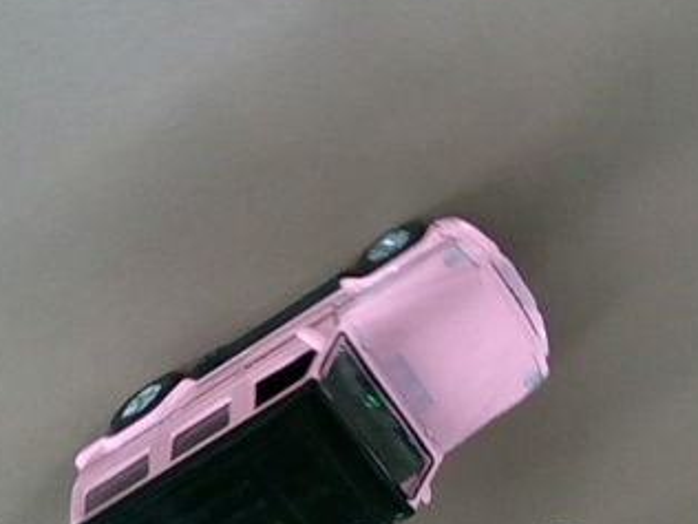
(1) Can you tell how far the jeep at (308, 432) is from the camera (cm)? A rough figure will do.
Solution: approximately 20 centimetres
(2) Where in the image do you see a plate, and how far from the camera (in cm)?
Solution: I don't see a plate.
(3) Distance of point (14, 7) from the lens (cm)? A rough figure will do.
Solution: approximately 21 centimetres
